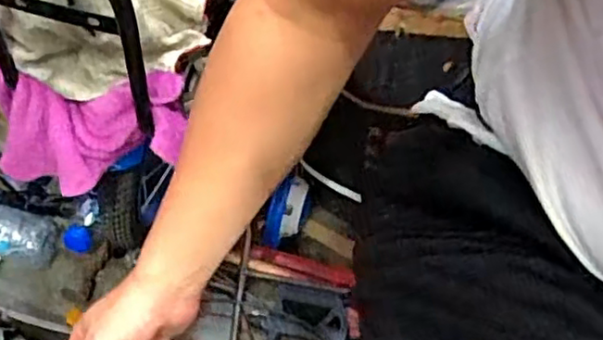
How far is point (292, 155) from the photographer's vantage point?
0.448m

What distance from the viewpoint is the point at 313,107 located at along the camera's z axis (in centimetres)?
42.7

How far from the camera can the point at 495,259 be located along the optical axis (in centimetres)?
34.8

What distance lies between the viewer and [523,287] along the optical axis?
33.8 cm

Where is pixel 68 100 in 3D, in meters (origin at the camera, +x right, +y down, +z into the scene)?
(-0.199, -0.061, 0.531)

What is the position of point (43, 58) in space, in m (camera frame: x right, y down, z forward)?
(-0.211, -0.092, 0.505)

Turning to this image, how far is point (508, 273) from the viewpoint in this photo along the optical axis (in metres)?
0.342

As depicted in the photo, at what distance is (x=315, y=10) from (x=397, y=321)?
176 millimetres

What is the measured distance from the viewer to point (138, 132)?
1.702ft

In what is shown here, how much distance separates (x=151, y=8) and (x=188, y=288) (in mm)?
232

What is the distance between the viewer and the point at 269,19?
387 millimetres

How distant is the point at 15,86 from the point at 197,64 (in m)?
0.157

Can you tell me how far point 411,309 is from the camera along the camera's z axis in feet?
1.152

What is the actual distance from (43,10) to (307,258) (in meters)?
0.500

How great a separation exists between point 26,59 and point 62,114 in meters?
0.056

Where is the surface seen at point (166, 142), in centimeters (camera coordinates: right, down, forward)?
(-10.5, -2.2, 49.3)

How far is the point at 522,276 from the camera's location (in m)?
0.341
